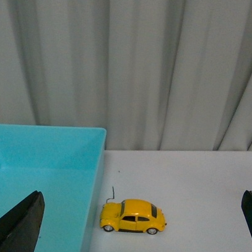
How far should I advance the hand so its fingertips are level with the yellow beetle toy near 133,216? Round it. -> Around 19 centimeters to go.
